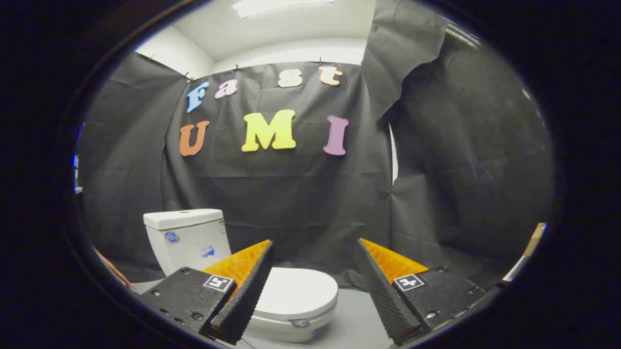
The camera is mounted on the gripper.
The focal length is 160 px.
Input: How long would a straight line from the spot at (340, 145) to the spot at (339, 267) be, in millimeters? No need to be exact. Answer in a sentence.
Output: distance from the spot at (340, 145) to the spot at (339, 267) is roughly 1029 mm
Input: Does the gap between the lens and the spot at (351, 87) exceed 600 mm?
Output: Yes.
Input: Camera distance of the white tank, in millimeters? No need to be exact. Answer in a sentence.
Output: The camera is separated from the white tank by 382 mm.
